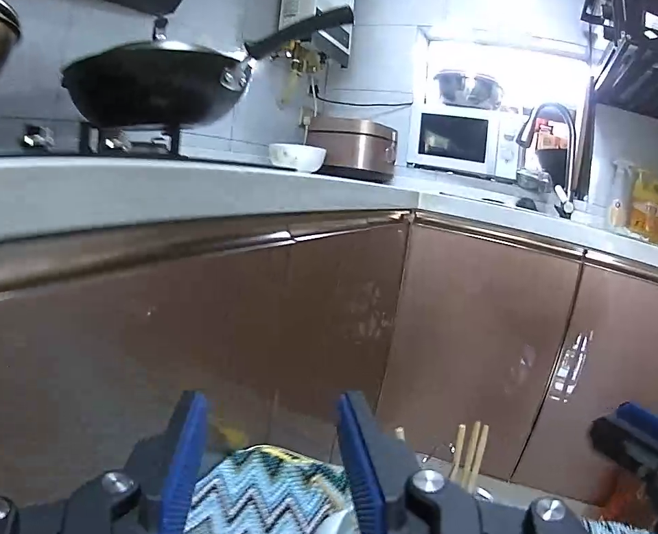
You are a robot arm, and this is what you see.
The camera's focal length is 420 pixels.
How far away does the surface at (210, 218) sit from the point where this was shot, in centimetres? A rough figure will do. It's 36 centimetres away.
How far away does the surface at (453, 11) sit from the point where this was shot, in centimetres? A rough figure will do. It's 142 centimetres away.
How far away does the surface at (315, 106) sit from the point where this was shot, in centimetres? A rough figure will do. It's 157 centimetres away.
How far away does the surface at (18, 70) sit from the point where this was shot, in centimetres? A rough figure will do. It's 58 centimetres away.
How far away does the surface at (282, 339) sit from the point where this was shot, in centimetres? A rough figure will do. It's 54 centimetres away.
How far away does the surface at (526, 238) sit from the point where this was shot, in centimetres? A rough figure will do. It's 94 centimetres away.
